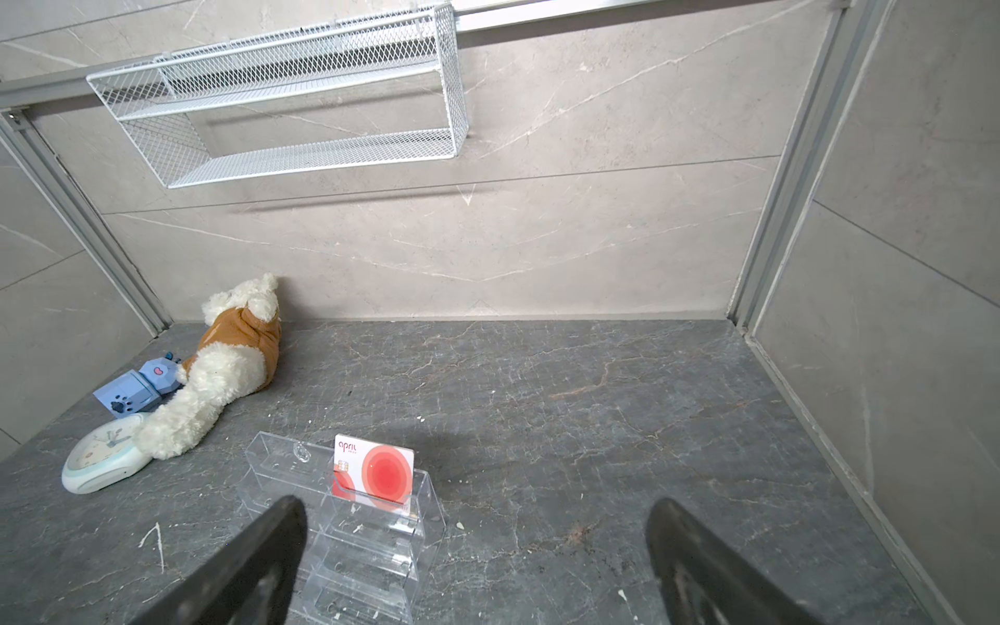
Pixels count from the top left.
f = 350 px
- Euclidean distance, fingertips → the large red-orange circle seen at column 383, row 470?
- 26 centimeters
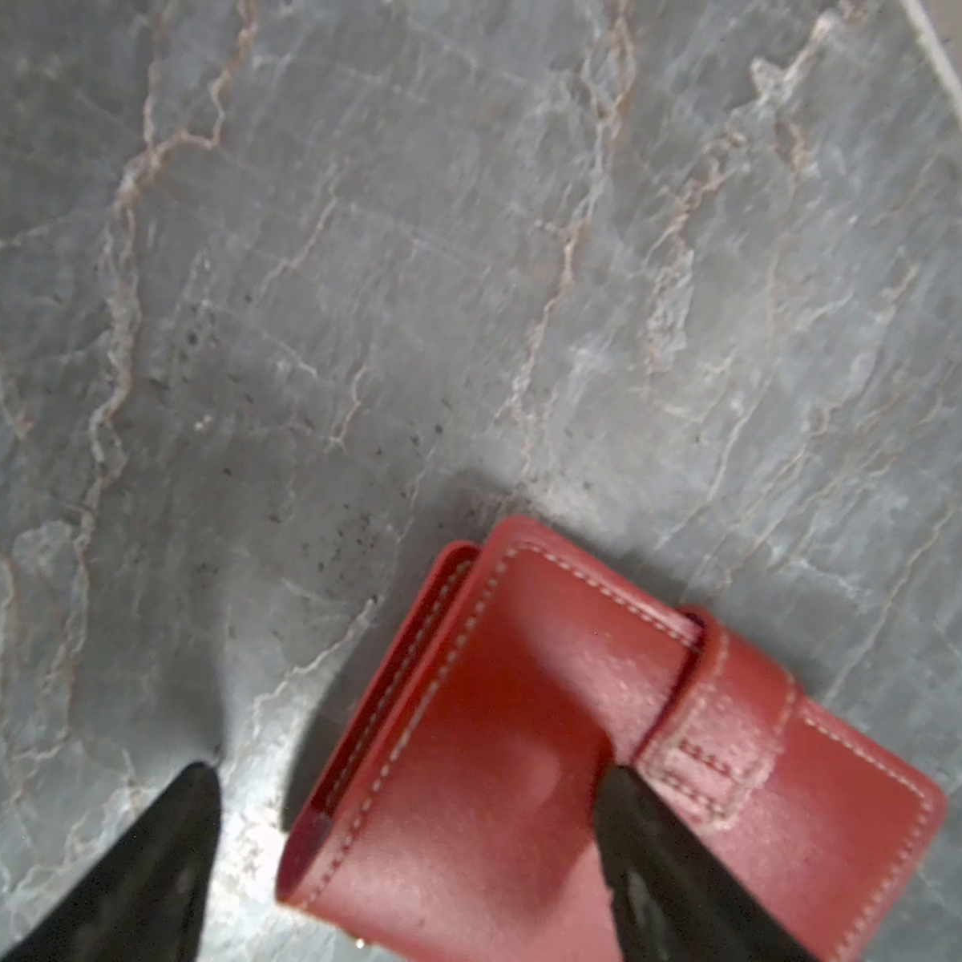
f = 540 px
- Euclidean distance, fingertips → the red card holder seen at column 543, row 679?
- 3 centimeters
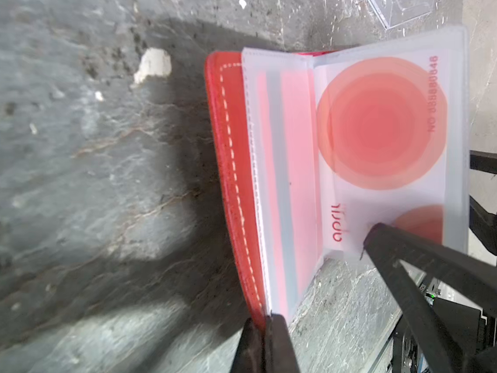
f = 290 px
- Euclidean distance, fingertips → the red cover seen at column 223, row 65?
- 8 centimeters
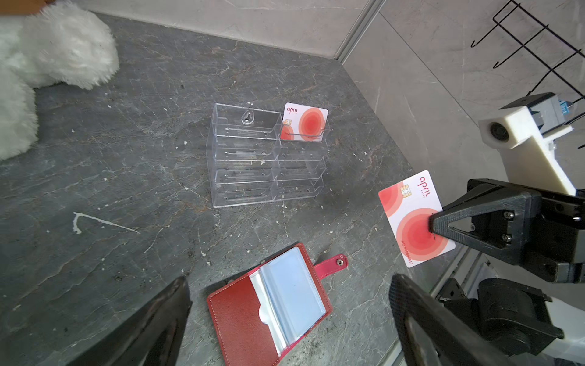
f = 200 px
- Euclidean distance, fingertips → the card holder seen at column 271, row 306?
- 21 centimeters
